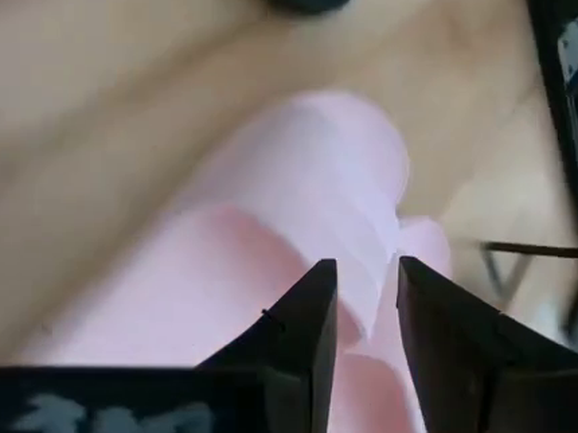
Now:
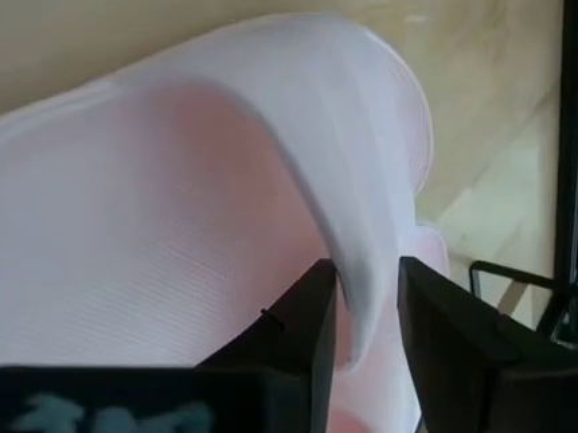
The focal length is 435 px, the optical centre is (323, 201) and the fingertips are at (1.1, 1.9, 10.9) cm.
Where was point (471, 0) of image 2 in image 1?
[433, 33]
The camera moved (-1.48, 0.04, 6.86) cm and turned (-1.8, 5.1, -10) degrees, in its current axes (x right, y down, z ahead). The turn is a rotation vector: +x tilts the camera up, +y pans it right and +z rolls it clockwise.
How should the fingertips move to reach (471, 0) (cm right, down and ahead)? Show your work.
In image 1: (433, 33)
Lens distortion: small
Without the rotation = (433, 33) rotated by (1.8, -5.1, 10) degrees = (422, 39)
Disparity in x = 422 - 471 = -49 px
Pixels from centre = 422 - 323 = 99 px
Depth = (focal length × move right - pixels from centre × move ahead) / disparity = (435 × (-1.48) - 99 × 6.86) / (-49) = (-643.8 - 679.14) / (-49) = -1322.94 / (-49) = 27.0 cm
Right of the camera = (x - centre x) × depth / focal length = (471 - 323) × 27.0 / 435 = 9.2 cm
Down from the camera = (y - centre y) × depth / focal length = (0 - 201) × 27.0 / 435 = -12.5 cm
Offset = (right, down, depth) - fingertips = (9.2, -12.5, 27.0) - (1.1, 1.9, 10.9) = (8.1, -14.4, 16.1) cm
Between the fingers? no
